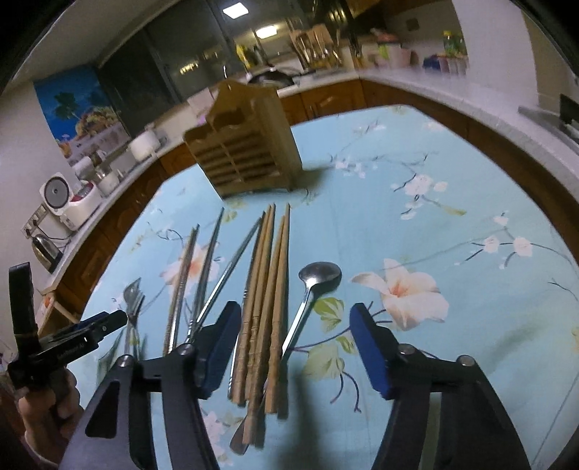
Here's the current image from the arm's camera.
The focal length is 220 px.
1. What's the camera depth reading for the surface at (x=202, y=247) in cm? Return JSON.
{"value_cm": 27.5}
2. What's the camera depth reading for the surface at (x=145, y=213) in cm? Return JSON.
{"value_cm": 50.3}
3. What's the camera depth reading for the surface at (x=199, y=147) in cm? Return JSON.
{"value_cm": 27.9}
